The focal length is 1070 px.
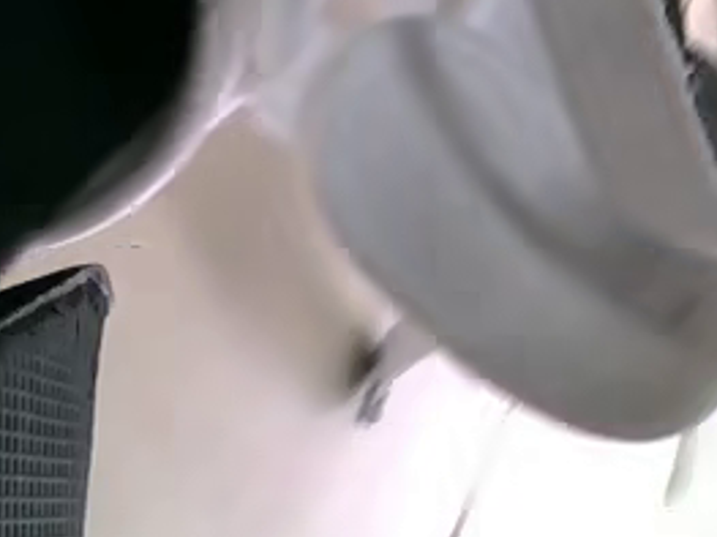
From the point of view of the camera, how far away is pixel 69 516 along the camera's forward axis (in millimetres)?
91

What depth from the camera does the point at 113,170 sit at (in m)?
0.124

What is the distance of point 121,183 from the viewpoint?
4.94 inches

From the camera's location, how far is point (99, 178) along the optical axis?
123mm

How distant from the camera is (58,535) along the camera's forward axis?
0.087 metres

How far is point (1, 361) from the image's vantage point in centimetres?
7.7
